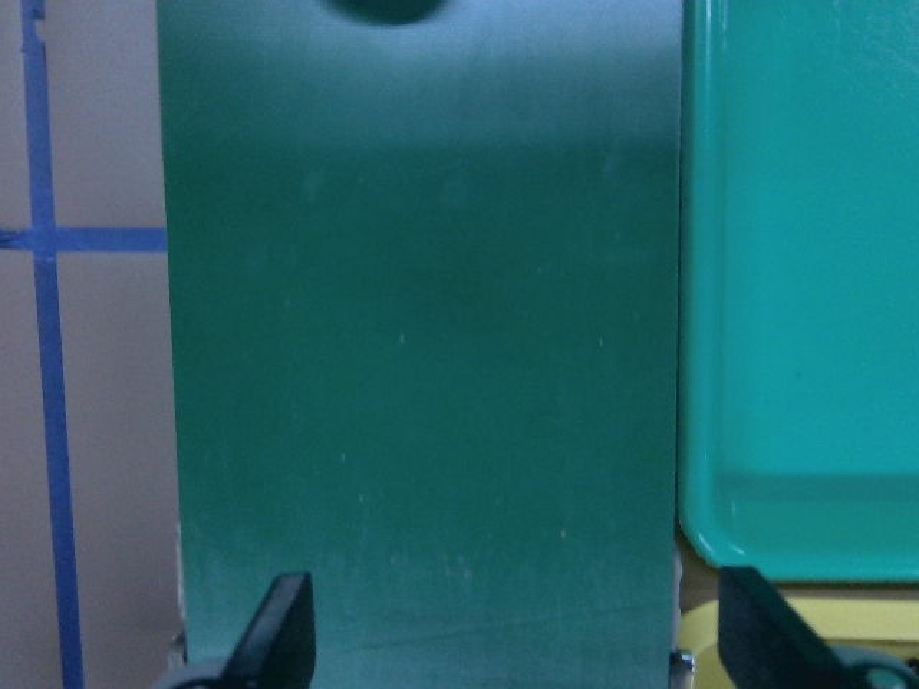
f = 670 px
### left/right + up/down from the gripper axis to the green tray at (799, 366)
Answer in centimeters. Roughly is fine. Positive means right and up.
12, 4

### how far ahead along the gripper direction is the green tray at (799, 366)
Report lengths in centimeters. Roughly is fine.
10

